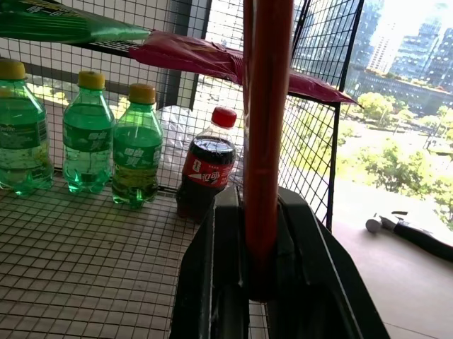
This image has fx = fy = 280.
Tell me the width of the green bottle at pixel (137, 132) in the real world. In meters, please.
~0.056 m
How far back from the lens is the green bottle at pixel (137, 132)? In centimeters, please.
~32.7 cm
